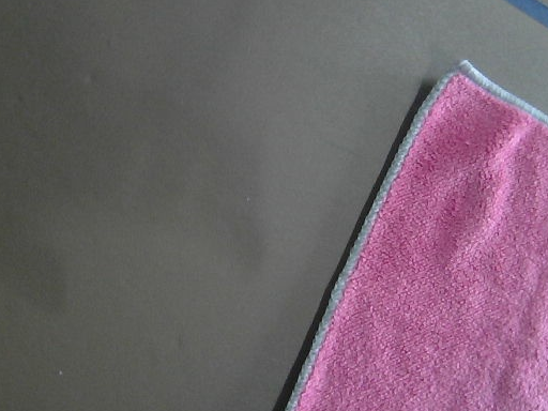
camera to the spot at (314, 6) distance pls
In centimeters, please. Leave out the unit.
23.5
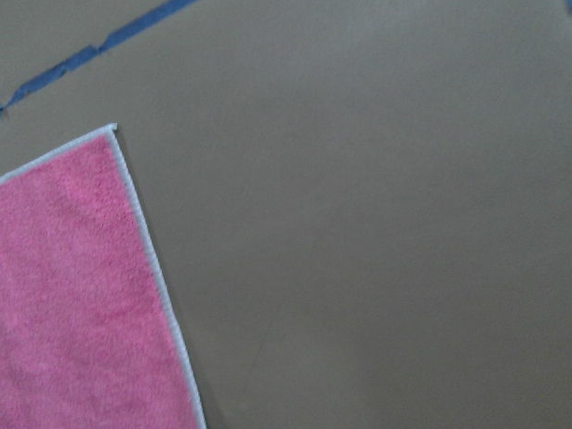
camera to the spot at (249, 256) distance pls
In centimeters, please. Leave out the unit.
26.4
